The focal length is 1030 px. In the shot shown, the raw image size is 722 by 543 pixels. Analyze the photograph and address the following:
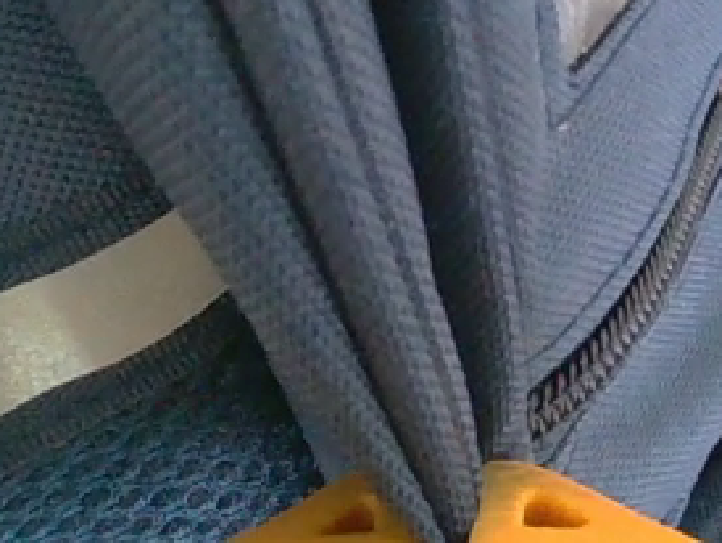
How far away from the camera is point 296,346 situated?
0.253ft

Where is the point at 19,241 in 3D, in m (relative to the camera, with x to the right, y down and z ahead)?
(-0.034, -0.003, 0.107)

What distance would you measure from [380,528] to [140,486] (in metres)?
0.041

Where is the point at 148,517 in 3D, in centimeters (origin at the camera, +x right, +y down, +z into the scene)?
(-2.2, 2.6, 11.6)

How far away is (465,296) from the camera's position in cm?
9.1

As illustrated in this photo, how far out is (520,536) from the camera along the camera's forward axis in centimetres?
7.9

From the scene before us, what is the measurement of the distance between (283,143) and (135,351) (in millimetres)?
48

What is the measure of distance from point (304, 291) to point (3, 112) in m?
0.043

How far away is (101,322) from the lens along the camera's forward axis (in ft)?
0.365

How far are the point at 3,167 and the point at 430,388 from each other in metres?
0.050

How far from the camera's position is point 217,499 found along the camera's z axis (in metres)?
0.117

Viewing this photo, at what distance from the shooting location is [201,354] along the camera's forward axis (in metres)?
0.115

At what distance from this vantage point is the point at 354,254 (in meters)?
0.076

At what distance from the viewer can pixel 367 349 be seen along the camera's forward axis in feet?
0.261

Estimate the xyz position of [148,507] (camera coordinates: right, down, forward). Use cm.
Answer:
(-2.2, 2.5, 11.6)

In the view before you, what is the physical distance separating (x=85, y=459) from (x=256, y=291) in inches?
1.89

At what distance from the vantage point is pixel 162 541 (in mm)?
117
